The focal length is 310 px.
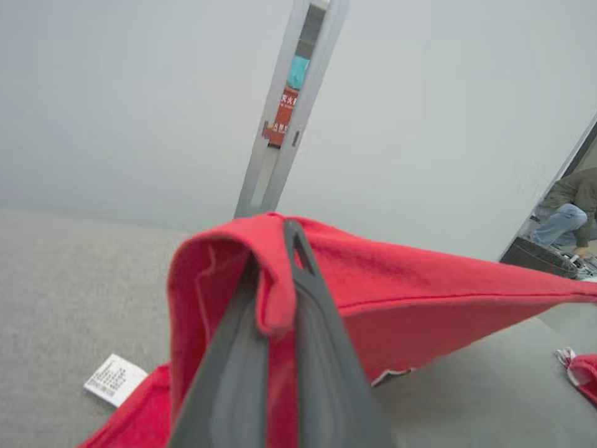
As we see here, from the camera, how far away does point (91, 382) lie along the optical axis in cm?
19.5

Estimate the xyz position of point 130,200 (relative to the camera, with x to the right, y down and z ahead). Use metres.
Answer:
(-0.354, -0.051, 0.615)

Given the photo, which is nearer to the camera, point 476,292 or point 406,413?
point 476,292

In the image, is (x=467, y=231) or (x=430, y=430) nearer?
(x=430, y=430)

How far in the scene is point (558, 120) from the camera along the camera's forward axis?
91.0cm

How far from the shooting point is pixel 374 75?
665 millimetres

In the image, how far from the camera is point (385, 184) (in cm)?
82.1

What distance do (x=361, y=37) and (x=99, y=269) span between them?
0.630 meters

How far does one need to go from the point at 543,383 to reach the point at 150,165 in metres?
0.706

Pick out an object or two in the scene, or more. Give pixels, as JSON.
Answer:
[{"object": "person", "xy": [588, 198]}]

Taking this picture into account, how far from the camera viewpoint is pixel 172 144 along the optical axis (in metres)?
0.585

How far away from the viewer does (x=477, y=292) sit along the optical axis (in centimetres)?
13.3

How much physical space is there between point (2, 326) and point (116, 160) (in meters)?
0.436

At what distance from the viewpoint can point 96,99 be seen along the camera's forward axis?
498mm

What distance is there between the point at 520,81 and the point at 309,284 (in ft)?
3.272

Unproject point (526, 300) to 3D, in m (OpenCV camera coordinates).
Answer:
(0.102, 0.034, 0.143)

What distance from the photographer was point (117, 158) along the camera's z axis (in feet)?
1.844

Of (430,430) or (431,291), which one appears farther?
(430,430)
